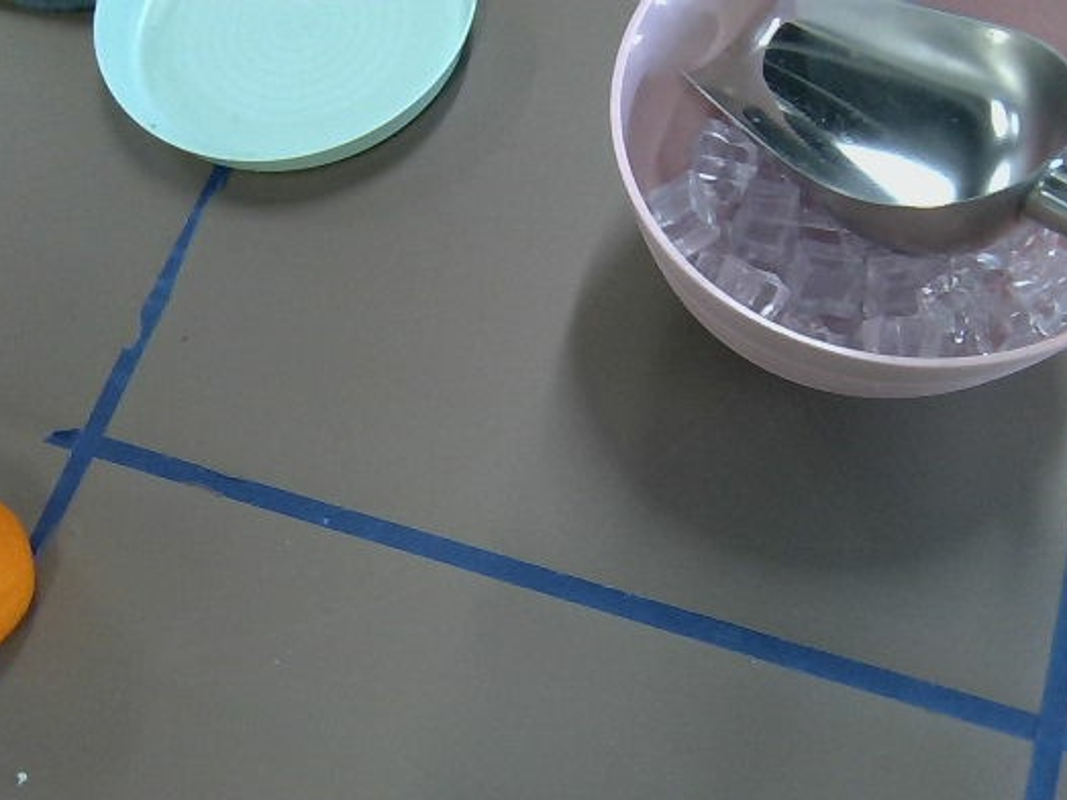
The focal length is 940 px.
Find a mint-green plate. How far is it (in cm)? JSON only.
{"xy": [245, 82], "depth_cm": 45.2}
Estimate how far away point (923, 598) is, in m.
0.360
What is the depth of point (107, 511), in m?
0.394
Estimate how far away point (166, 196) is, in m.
0.439
